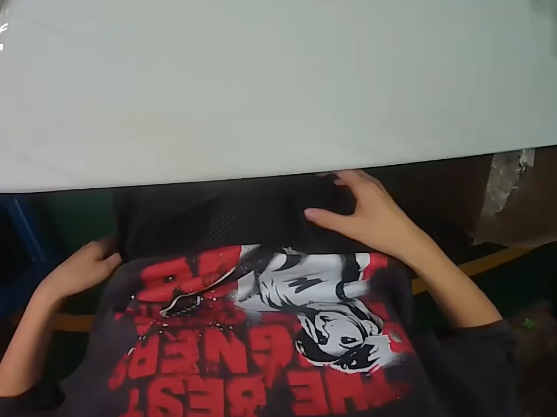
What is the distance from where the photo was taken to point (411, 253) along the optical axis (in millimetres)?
330

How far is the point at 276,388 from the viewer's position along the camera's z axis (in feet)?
0.725

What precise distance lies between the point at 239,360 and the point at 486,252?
2.620ft

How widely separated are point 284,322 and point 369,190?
0.147m

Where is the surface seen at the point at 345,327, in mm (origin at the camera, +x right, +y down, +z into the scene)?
(59, 102, 278)

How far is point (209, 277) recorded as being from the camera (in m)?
0.318

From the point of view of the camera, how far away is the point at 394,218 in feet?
1.080

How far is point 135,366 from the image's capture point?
23.1cm

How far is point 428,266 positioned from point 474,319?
0.087 metres

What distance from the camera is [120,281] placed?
1.177ft

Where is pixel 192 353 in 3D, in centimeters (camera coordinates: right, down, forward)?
(-6.0, 11.2, 23.7)

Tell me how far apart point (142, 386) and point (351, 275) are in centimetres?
23.2

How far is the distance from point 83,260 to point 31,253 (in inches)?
24.29

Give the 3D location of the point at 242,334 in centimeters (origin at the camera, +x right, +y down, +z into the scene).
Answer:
(-2.5, 10.1, 25.9)

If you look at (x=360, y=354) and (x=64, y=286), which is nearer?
(x=360, y=354)

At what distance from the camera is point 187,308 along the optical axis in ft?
1.079

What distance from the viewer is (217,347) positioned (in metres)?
0.245

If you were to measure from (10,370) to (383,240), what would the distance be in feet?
1.404

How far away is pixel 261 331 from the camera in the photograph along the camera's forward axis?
264 mm
